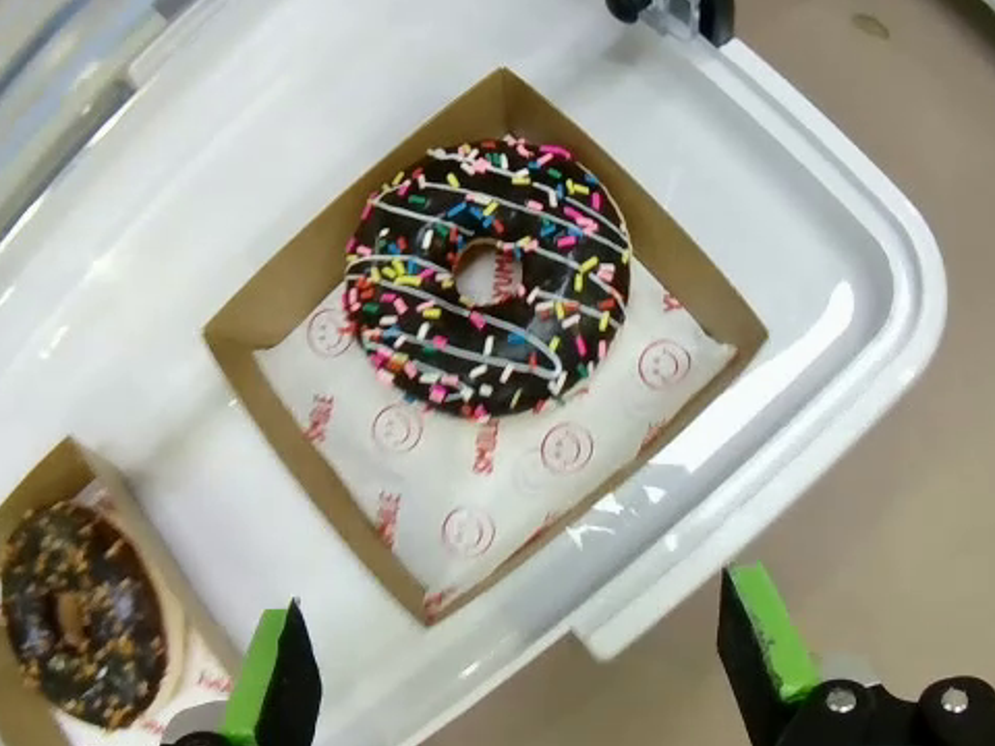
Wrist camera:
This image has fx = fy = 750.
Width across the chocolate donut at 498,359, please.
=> approximately 0.089 m
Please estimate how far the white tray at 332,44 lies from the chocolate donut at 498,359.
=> approximately 0.165 m
